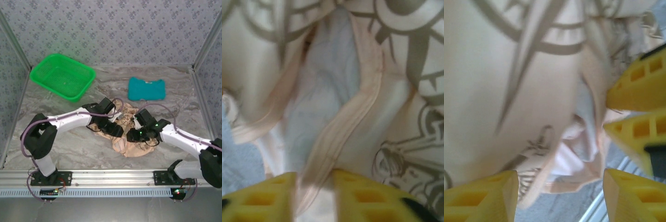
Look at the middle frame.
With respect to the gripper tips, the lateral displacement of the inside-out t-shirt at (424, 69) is four centimetres to the right.
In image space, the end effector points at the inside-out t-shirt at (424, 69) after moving up.
